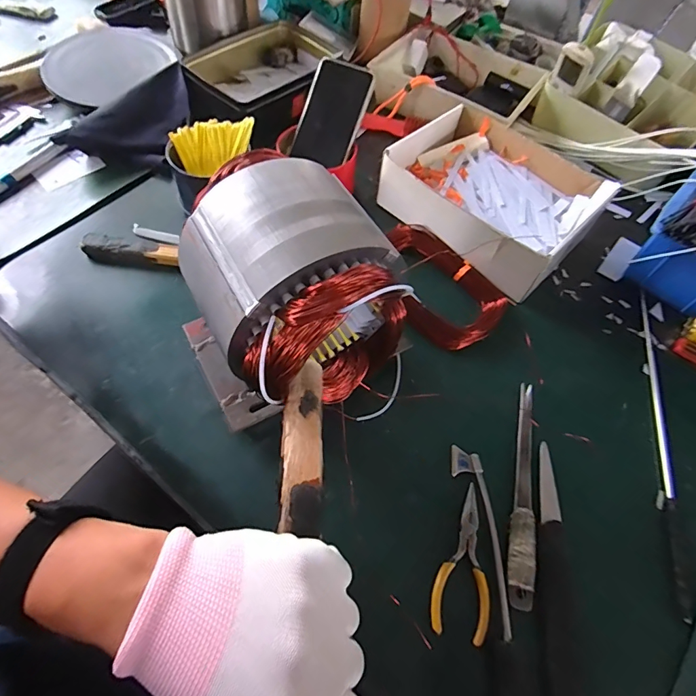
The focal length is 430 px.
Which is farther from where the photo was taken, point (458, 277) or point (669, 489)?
point (458, 277)

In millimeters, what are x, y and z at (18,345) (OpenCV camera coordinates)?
(-353, -3, 459)

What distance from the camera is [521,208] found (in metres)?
0.55

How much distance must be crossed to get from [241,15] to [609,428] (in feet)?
2.63

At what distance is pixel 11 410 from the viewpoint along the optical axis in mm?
1175

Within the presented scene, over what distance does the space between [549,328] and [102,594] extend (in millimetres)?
486

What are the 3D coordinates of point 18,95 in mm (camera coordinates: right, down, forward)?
(-486, -373, 629)

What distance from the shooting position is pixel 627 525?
39.5cm

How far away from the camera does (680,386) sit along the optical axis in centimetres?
48.3

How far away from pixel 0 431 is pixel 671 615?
1432 mm

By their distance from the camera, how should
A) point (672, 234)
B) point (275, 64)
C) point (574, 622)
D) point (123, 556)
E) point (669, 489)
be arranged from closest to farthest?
point (123, 556)
point (574, 622)
point (669, 489)
point (672, 234)
point (275, 64)

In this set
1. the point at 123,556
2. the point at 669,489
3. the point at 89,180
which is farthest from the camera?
the point at 89,180

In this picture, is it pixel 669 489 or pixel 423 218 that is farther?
pixel 423 218

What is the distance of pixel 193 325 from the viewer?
0.44 metres

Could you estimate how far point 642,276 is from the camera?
0.54 metres

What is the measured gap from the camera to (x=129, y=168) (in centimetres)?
57.4

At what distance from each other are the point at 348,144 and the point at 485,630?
0.54 m

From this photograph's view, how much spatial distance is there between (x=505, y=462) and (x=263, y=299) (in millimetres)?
290

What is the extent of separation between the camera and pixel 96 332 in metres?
0.47

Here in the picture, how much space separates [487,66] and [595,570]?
76.2 cm

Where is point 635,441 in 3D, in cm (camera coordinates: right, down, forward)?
(29.9, 9.7, 44.6)

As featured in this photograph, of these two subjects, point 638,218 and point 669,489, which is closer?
point 669,489

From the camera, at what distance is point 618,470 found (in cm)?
42.9
